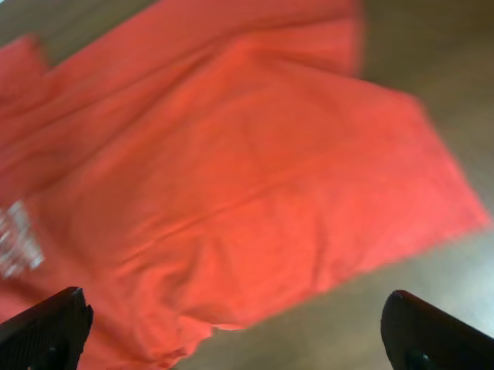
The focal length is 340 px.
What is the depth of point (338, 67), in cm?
38.8
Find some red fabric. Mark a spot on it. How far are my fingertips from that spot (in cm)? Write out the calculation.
Where the fingertips would meet: at (234, 306), depth ~ 9.5 cm
Red fabric: at (227, 175), depth ~ 40.3 cm
Forward = object depth - fingertip depth = 40.3 - 9.5 = 30.8 cm
Right of the fingertips ~ -0.8 cm
Down from the fingertips ~ -4.6 cm
Straight-line distance = sqrt(forward**2 + right**2 + down**2) = sqrt(30.8**2 + (-0.8)**2 + (-4.6)**2) = 31.2 cm
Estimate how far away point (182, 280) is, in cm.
40.1
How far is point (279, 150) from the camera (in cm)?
39.2
